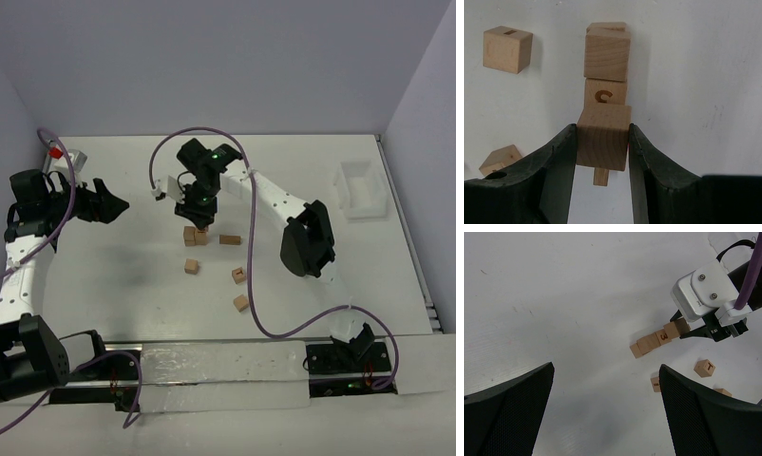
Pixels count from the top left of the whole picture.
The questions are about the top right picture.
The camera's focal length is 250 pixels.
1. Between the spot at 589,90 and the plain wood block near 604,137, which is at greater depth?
the spot at 589,90
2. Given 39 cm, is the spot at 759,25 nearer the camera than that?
yes
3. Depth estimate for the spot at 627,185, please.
approx. 29.6 cm
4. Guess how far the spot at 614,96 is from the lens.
approx. 17.7 cm
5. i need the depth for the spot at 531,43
approx. 22.0 cm
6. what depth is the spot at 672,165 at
approx. 8.7 cm
